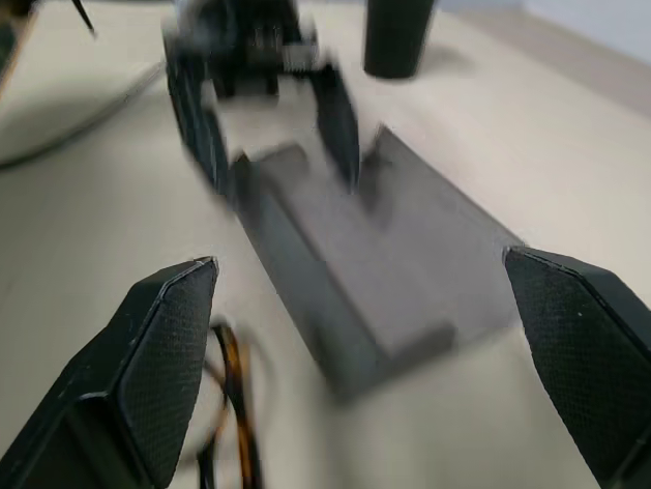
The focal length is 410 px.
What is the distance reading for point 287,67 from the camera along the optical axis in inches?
8.39

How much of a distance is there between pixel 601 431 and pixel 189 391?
0.074 metres

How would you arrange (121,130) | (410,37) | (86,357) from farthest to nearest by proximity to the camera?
(410,37) → (121,130) → (86,357)

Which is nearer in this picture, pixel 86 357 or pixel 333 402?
pixel 86 357

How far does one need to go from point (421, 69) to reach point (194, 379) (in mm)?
455

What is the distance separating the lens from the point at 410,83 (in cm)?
42.6

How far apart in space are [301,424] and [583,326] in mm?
118

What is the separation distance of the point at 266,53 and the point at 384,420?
0.179 meters

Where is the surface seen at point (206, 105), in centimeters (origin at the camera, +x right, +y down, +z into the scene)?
(-5.7, -6.7, 19.4)

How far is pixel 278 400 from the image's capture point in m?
0.166

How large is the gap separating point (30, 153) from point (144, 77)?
0.450 ft

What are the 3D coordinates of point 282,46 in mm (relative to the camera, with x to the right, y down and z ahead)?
(-22, -102, 208)

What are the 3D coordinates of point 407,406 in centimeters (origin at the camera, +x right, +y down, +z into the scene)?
(3.3, 6.6, 16.7)

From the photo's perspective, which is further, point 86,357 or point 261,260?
point 261,260

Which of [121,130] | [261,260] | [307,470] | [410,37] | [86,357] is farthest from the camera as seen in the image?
[410,37]

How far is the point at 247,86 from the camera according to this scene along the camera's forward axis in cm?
21.6

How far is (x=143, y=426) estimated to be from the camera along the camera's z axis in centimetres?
6.2

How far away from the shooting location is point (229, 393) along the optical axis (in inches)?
6.52

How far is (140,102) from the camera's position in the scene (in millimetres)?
336

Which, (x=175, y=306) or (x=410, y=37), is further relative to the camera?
(x=410, y=37)

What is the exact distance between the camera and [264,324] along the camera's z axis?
0.628 ft

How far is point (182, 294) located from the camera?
3.11 inches
